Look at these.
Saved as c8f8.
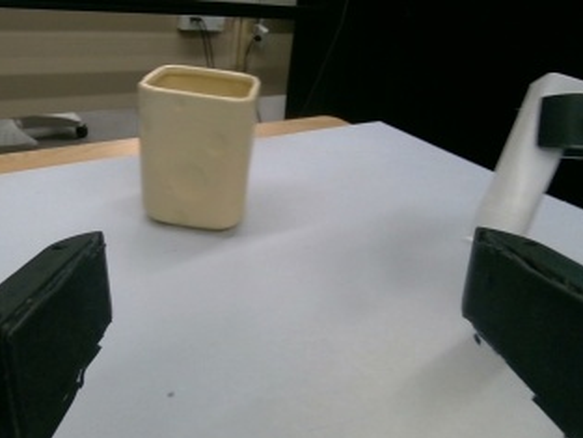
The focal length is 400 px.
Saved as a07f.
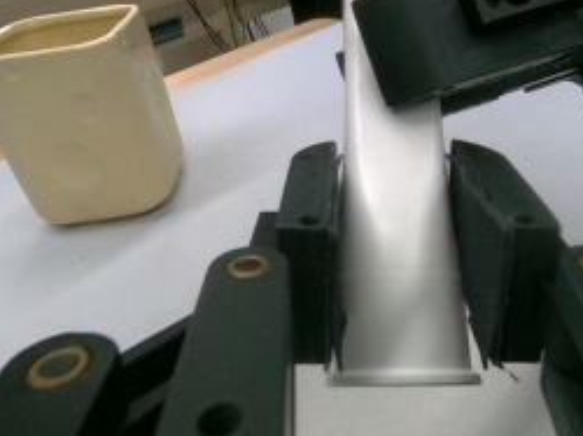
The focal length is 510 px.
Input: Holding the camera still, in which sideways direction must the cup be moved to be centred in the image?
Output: right
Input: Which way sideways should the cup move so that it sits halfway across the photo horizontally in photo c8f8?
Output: right
